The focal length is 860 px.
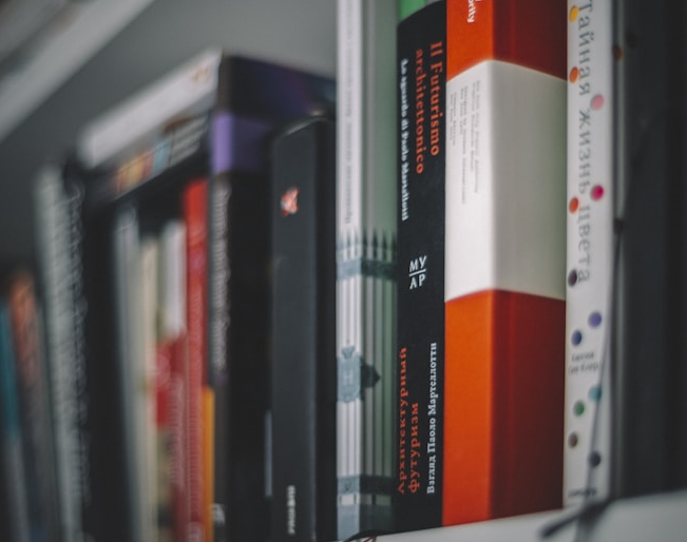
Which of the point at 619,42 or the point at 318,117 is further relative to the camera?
the point at 318,117

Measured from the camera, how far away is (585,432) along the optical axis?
0.44 meters

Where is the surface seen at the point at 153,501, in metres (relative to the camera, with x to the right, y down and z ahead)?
(-0.19, 0.23, 0.87)

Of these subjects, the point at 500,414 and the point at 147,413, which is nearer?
the point at 500,414

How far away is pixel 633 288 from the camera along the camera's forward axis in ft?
1.40

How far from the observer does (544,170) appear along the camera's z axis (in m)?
0.50

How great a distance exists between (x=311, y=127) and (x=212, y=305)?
19cm

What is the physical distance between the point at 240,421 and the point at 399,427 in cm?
20

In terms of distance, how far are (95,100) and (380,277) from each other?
630mm

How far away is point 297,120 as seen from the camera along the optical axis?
0.70m

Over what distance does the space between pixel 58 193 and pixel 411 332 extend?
0.58 m

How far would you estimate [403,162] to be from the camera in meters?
0.57

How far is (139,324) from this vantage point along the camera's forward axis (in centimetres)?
92

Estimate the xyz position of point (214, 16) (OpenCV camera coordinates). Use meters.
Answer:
(-0.13, -0.26, 0.87)

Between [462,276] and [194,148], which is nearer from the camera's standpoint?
[462,276]

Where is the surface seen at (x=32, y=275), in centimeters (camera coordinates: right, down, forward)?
(-42, 1, 118)

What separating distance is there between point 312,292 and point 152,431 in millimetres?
356

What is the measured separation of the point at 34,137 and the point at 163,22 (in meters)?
0.35

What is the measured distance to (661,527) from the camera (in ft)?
1.05

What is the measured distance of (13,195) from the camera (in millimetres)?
1275

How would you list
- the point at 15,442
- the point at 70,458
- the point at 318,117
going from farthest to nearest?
the point at 15,442 → the point at 70,458 → the point at 318,117

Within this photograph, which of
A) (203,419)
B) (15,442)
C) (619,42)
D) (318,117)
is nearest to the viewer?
(619,42)

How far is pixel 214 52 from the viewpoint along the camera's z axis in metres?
0.84
